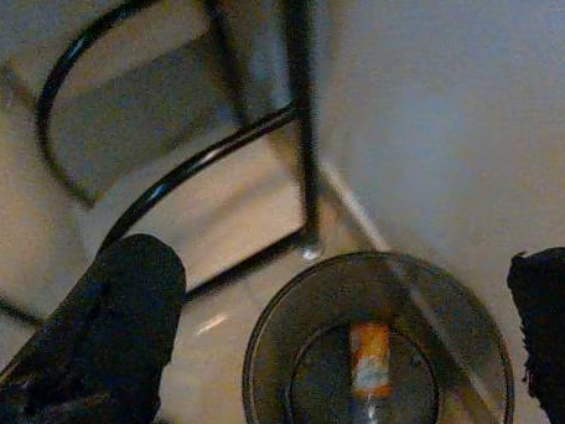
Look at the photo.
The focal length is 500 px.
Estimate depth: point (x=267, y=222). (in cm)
78.2 cm

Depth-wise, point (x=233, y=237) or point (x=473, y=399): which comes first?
point (x=473, y=399)

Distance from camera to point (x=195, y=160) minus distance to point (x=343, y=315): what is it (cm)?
-16.3 cm

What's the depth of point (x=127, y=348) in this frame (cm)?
7.5 cm

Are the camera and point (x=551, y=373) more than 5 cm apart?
yes

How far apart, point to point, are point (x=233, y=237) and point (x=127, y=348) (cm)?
70.6 cm

